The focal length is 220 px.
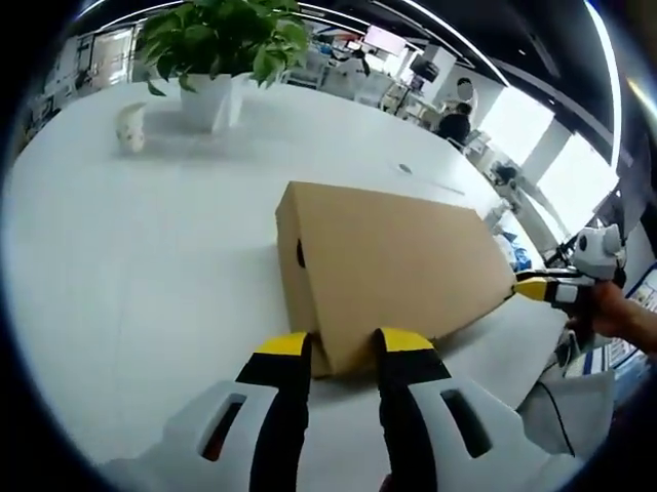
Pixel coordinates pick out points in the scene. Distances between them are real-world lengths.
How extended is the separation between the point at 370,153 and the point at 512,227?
0.655m

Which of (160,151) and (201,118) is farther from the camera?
(201,118)

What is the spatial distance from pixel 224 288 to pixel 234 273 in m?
0.021

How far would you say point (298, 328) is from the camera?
149 millimetres

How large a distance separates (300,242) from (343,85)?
288.8 cm

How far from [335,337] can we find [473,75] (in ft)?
23.607

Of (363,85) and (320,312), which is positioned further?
(363,85)

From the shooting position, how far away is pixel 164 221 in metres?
0.204

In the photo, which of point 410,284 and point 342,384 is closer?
point 410,284

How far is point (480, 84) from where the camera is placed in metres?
3.817

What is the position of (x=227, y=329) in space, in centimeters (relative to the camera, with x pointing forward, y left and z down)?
(16.8, 10.1, 8.2)

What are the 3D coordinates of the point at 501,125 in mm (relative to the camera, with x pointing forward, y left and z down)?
(3593, -3944, -2746)

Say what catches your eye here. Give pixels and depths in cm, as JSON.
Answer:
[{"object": "shoe box", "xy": [390, 261], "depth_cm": 15.6}]

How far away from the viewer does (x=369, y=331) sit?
4.68 inches

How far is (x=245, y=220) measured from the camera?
25.2cm

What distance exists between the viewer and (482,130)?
12.359 ft

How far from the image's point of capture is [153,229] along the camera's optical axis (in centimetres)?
19.1

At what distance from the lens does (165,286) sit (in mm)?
164
